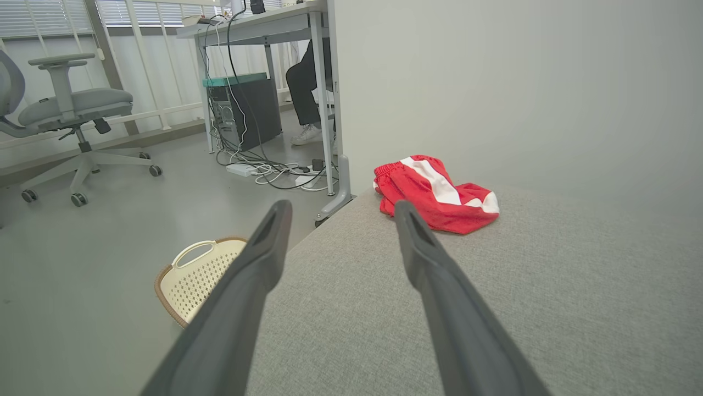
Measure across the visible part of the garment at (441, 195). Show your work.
Real size ≈ 18.5 cm
Edge pixels: (376, 175), (498, 213)
Apparent size = √((498 - 376)² + (213 - 175)²) = 128 px
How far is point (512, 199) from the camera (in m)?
0.421
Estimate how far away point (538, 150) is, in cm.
67.0
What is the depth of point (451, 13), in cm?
65.7
